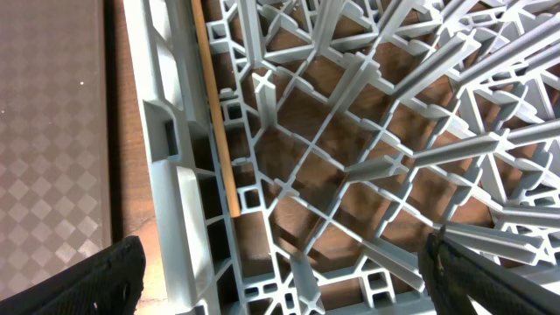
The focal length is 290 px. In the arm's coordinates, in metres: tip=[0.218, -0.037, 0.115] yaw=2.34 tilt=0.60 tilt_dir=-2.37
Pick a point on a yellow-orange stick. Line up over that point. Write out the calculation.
Yellow-orange stick: at (217, 122)
Spot straight below the gripper: (277, 228)
Gap right in the picture ≈ -0.044 m
Gap up in the picture ≈ 0.075 m
Picture right, in the arm's axes = (cos(yaw), sin(yaw)) = (cos(2.34), sin(2.34)) = (-0.696, 0.718)
Picture up, in the arm's axes = (-sin(yaw), cos(yaw)) = (-0.718, -0.696)
Move = gap right * picture right + gap up * picture up = -0.044 * (-0.696, 0.718) + 0.075 * (-0.718, -0.696) = (-0.023, -0.084) m
Target = tip + move = (0.218, -0.037) + (-0.023, -0.084) = (0.195, -0.121) m
Length of the move = sqrt((-0.023)^2 + (-0.084)^2) = 0.087 m
Lined up before moving (within 0.02 m)? 0.087 >= 0.02, so no
